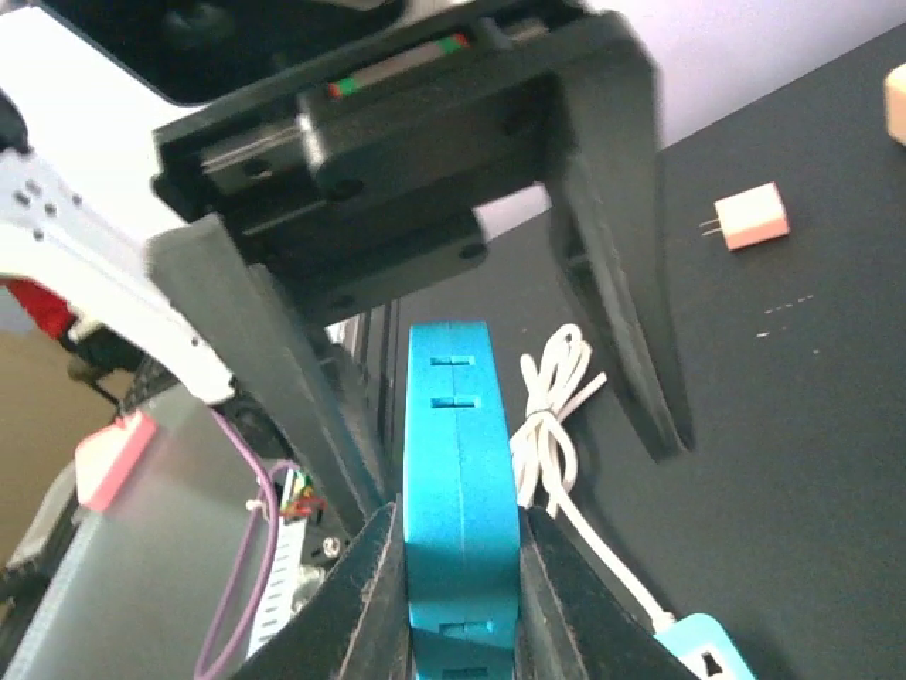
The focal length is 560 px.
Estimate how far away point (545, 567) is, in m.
0.070
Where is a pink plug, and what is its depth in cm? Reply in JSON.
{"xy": [108, 454], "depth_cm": 75.9}
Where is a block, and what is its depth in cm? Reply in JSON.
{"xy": [750, 216], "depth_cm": 41.2}
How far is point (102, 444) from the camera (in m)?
0.792
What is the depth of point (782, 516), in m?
0.298
